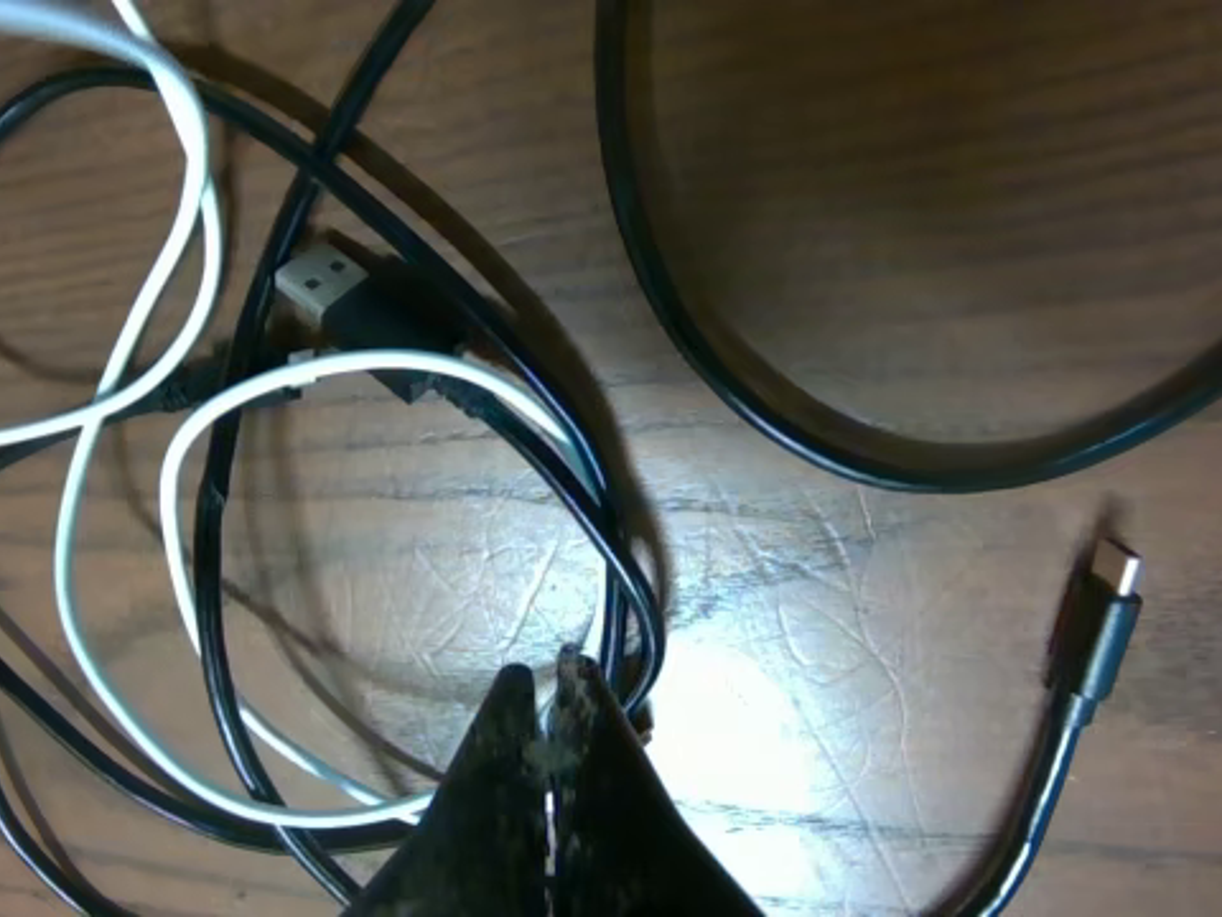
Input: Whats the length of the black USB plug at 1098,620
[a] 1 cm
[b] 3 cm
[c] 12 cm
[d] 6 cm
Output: [b]
